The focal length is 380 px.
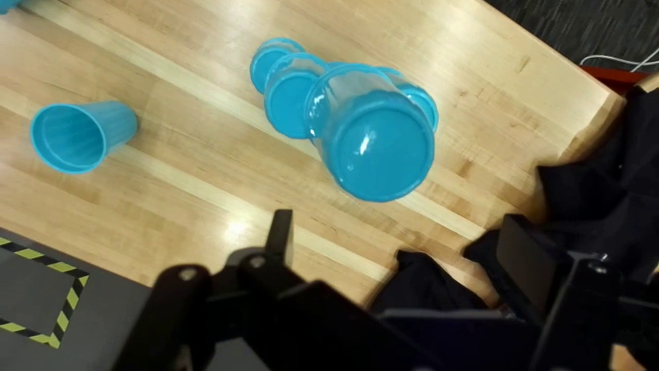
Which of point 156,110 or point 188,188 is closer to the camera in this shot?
point 156,110

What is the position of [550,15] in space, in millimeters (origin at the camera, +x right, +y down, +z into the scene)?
(855, -660, 1467)

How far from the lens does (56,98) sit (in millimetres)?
492

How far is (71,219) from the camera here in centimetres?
54.4

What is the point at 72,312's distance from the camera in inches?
70.36

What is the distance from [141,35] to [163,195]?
0.696 feet

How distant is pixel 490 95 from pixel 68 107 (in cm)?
51.8

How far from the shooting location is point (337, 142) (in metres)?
0.17

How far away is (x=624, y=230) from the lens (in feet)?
1.78

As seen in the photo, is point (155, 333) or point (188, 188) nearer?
point (155, 333)

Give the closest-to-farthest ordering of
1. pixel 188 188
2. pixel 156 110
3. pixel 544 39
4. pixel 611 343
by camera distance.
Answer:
pixel 611 343
pixel 156 110
pixel 188 188
pixel 544 39

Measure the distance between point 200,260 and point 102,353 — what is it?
5.696 ft

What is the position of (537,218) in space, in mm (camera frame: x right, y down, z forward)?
(322, 51, 587)

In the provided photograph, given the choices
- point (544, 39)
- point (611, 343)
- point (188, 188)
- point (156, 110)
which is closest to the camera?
point (611, 343)

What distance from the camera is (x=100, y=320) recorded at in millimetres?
1809

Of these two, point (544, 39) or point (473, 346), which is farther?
point (544, 39)

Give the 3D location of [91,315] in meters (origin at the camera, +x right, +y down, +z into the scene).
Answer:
(-1.131, 0.618, 1.797)

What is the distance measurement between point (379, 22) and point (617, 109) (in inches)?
14.52

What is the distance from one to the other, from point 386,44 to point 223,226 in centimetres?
34.4

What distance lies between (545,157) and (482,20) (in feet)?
0.72

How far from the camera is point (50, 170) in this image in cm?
52.0

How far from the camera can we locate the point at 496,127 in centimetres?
53.7

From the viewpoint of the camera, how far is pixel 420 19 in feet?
1.60
